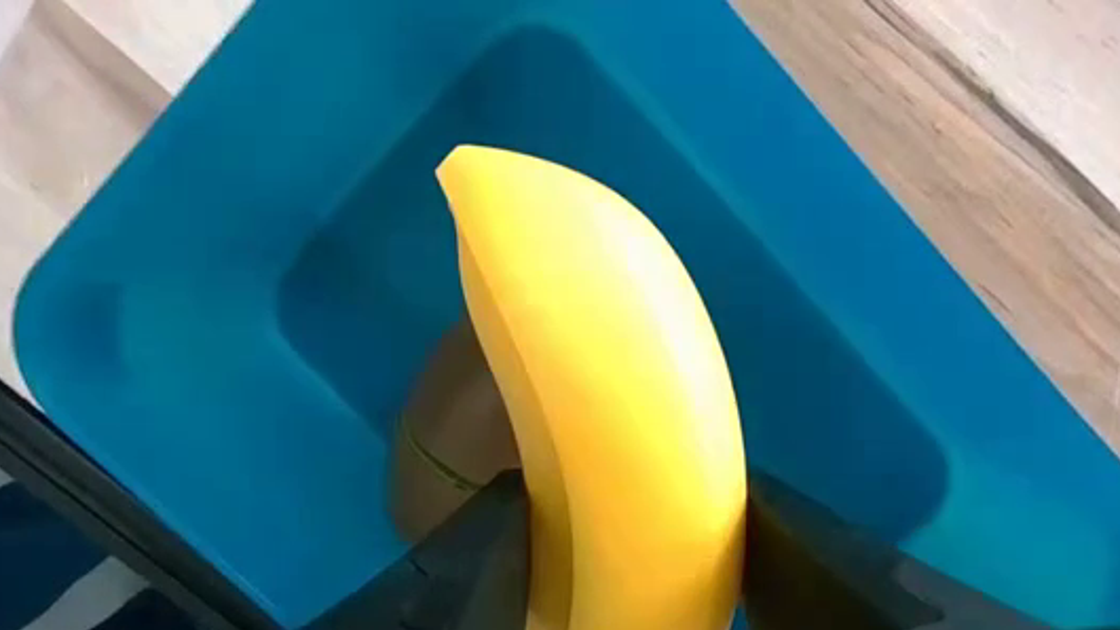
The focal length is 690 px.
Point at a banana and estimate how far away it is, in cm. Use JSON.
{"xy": [590, 320], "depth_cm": 8.4}
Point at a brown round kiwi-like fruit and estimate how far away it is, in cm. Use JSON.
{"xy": [455, 432], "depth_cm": 11.7}
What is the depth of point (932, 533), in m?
0.181
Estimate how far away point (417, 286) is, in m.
0.175
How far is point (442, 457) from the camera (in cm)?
11.7
